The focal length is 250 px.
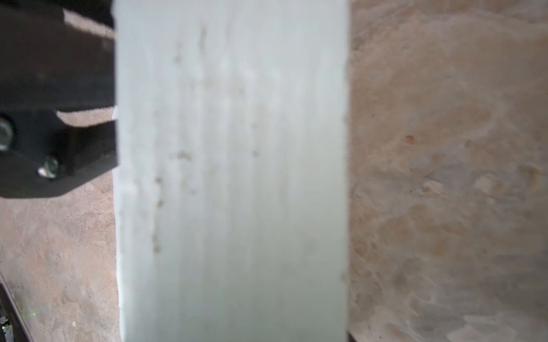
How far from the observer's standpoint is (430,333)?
0.122 metres

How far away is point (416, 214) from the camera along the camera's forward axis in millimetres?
122

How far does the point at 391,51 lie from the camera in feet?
0.406

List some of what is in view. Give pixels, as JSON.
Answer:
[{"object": "pale box panel", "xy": [231, 167]}]

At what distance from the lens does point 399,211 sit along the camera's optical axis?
0.125m

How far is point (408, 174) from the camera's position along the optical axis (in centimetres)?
12.3

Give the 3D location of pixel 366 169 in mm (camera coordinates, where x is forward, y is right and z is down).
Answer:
(130, 44, 0)

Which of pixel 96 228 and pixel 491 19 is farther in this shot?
pixel 96 228

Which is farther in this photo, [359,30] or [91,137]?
[359,30]

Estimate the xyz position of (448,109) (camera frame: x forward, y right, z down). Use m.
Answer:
(0.116, 0.071, -0.024)

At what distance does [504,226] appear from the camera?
11.1cm

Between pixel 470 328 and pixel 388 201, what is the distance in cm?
5.6

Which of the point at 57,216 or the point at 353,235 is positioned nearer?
the point at 353,235

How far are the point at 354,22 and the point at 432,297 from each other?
12.4 cm

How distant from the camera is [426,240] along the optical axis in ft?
0.398

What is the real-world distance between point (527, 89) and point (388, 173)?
52 mm

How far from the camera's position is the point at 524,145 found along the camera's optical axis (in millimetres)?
108
